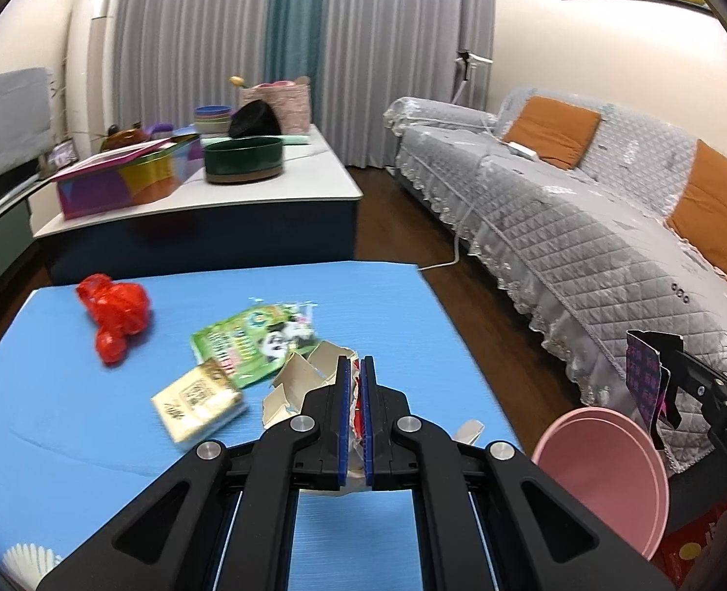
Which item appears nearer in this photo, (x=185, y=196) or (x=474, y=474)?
(x=474, y=474)

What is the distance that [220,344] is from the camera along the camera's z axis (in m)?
0.282

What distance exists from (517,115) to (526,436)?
1708 mm

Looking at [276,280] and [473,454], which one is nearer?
[473,454]

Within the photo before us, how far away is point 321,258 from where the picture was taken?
1.422 ft

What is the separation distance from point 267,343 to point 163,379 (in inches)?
4.66

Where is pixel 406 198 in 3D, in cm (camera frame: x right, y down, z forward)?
(25.2, -56.2, 166.9)

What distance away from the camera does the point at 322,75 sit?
1653mm

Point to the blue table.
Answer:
(112,436)

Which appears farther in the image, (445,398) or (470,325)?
(470,325)

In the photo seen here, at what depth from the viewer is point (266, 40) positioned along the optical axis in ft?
4.586

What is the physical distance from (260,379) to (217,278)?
189 millimetres

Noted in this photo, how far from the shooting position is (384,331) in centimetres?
33.4

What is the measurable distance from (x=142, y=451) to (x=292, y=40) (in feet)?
7.271

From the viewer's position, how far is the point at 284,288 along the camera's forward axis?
37.7 centimetres

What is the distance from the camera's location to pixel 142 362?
0.834 feet

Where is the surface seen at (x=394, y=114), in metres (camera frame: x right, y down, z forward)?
(0.192, -1.072, 1.547)

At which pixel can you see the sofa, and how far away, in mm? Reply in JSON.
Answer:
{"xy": [576, 245], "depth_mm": 558}

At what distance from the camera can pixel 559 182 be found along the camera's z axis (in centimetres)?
72.5
